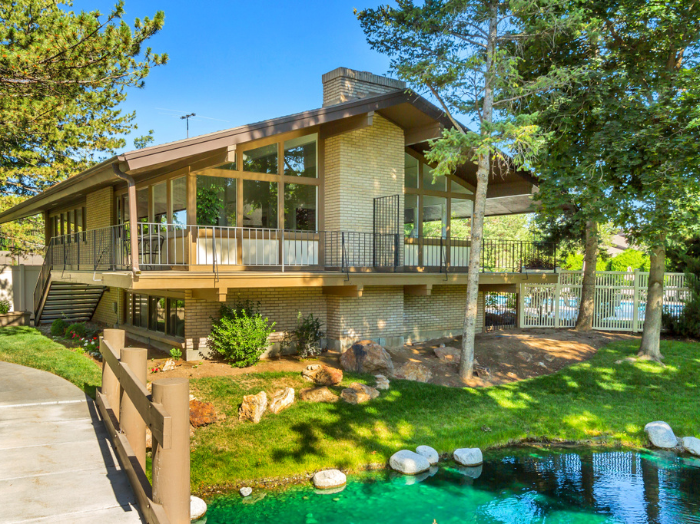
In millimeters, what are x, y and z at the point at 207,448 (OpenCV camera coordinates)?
(-2370, 3112, 8385)

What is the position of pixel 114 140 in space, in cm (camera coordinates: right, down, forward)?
(-1076, -557, 2288)

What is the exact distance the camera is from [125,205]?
16.0 meters

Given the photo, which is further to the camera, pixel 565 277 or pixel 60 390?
pixel 565 277

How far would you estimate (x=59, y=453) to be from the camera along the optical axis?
4711 millimetres

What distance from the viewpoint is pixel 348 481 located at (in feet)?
26.6

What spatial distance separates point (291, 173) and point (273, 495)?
8.39 meters

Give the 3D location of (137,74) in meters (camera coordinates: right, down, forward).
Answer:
(-5.56, -4.92, 13.12)

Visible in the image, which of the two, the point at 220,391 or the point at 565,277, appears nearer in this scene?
the point at 220,391

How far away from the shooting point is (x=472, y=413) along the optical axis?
10.6 meters

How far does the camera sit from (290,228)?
43.8ft

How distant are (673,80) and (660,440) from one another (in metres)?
8.67

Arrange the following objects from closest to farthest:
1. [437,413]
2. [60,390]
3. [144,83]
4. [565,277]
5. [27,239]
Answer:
[60,390] < [437,413] < [144,83] < [565,277] < [27,239]

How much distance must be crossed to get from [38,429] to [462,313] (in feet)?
46.0

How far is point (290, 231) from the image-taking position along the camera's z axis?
1302cm

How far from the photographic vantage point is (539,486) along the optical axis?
818 centimetres

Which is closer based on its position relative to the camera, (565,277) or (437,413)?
(437,413)

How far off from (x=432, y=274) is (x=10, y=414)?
1044 centimetres

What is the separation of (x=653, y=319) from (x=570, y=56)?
772 centimetres

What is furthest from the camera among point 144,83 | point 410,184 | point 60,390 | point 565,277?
point 565,277

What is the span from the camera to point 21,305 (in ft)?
70.5

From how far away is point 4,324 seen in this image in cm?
1859

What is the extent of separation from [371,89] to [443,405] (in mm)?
9979
